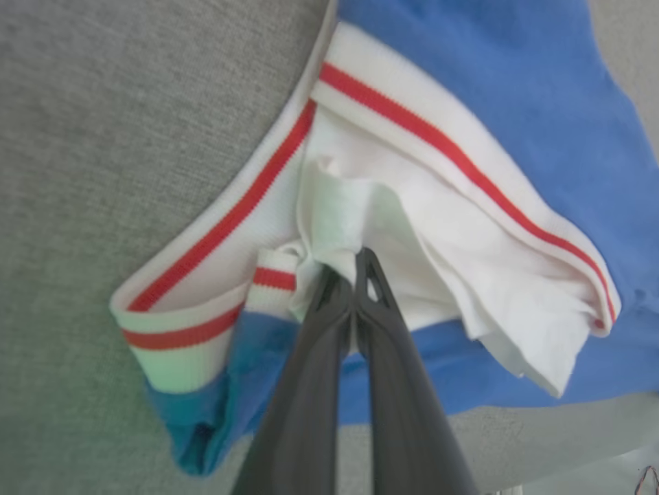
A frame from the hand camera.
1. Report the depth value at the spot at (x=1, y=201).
67 mm
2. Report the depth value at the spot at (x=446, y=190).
112 mm
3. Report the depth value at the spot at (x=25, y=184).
68 mm
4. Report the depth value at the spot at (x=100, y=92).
71 mm
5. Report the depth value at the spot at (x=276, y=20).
85 mm
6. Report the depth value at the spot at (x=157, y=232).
82 mm
